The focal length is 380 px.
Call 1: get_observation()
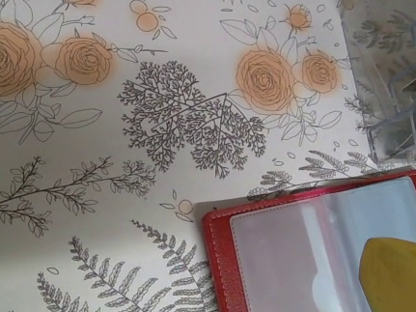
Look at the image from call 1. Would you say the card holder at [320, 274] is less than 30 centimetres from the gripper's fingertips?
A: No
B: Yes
B
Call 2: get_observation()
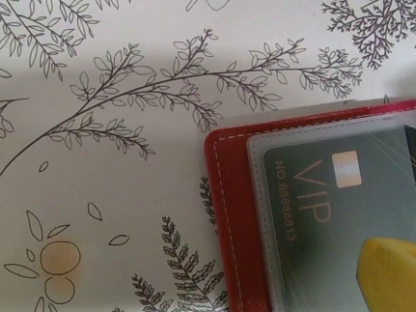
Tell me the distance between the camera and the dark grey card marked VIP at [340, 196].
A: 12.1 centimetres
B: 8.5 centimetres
A
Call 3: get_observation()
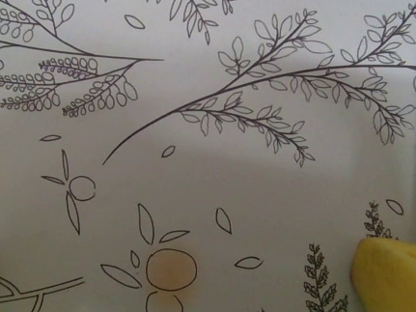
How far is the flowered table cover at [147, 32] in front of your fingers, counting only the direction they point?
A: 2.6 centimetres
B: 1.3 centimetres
A
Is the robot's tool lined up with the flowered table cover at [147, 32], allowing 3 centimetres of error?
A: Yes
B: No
B
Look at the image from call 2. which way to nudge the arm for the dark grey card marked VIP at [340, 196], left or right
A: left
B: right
B
